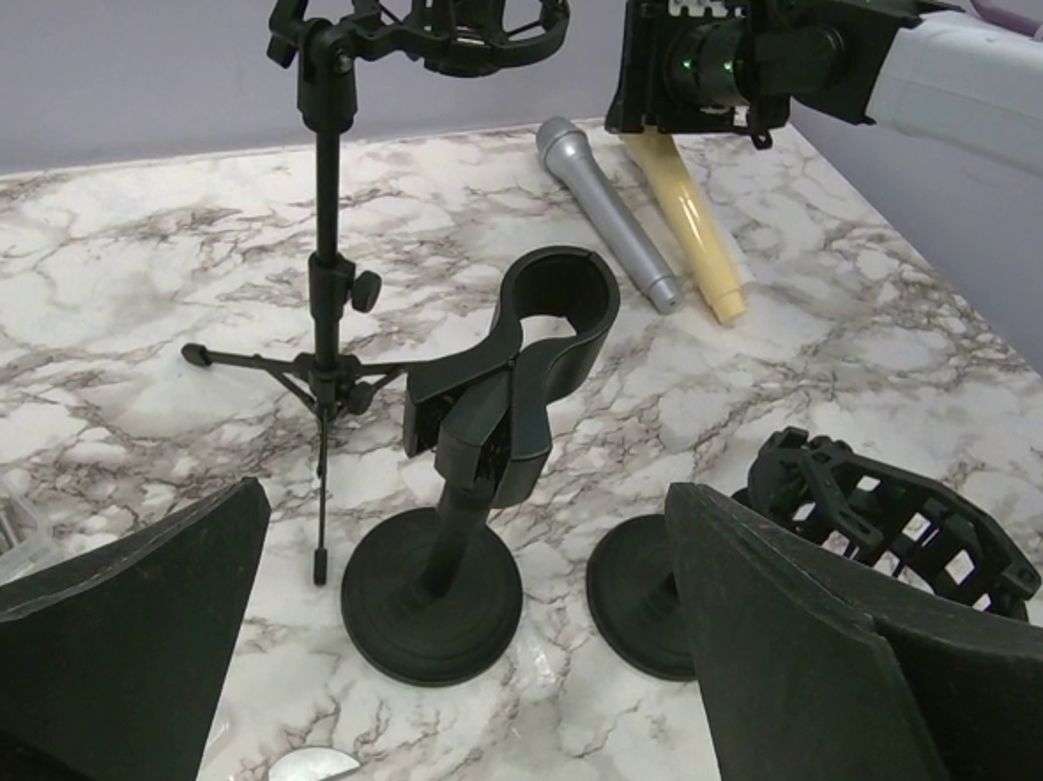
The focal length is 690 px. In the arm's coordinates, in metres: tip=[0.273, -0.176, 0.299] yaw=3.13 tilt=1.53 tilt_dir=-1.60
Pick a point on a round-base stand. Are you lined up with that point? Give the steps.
Round-base stand: at (630, 583)
Going straight down, the gripper lands at: (381, 760)
Offset right in the picture ≈ 0.146 m
Offset up in the picture ≈ 0.105 m
Picture right, in the arm's axes = (cos(yaw), sin(yaw)) = (cos(3.13), sin(3.13)) = (-1.000, 0.012)
Picture up, in the arm's axes = (-sin(yaw), cos(yaw)) = (-0.012, -1.000)
Move = offset right × picture right + offset up × picture up = 0.146 × (-1.000, 0.012) + 0.105 × (-0.012, -1.000) = (-0.147, -0.103) m
Goal = tip + move = (0.273, -0.176) + (-0.147, -0.103) = (0.126, -0.279) m
Distance to move = √((-0.147)² + (-0.103)²) = 0.179 m
Lined up (within 0.02 m)? 0.179 ≥ 0.02, so no
